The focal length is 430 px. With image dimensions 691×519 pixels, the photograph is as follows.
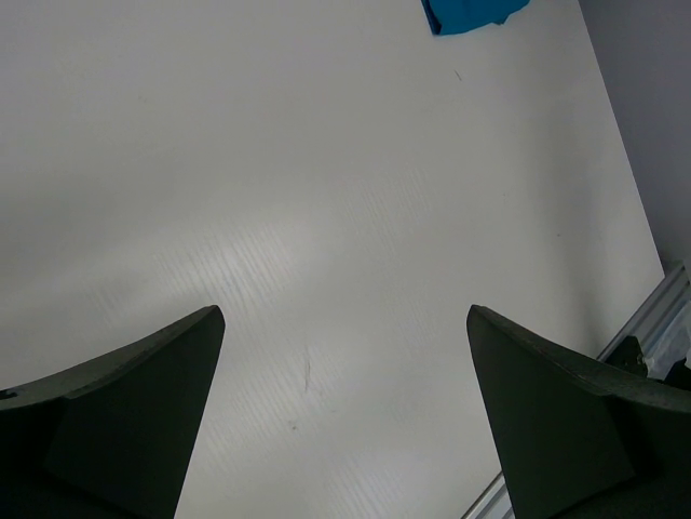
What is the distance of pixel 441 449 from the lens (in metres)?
0.43

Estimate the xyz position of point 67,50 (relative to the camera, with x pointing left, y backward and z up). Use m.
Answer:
(0.190, -0.284, 0.146)

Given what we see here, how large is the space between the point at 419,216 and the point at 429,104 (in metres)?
0.12

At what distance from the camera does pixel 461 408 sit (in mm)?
446

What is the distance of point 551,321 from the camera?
20.81 inches

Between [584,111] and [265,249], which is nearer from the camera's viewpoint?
[265,249]

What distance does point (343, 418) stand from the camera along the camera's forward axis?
1.232ft

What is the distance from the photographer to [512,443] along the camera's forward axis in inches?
4.36

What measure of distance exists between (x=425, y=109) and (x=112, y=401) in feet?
1.40

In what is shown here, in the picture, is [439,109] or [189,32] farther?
[439,109]

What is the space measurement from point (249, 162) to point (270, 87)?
7.0cm

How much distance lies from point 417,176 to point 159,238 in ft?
0.83

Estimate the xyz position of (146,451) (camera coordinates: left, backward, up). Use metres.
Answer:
(0.046, -0.096, -0.042)

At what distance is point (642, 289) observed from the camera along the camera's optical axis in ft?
2.14

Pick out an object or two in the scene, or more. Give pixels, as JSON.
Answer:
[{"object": "teal-blue shirt", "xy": [470, 13]}]

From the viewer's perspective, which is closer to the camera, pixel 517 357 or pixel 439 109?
pixel 517 357

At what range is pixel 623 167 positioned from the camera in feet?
2.10

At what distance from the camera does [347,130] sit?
392mm
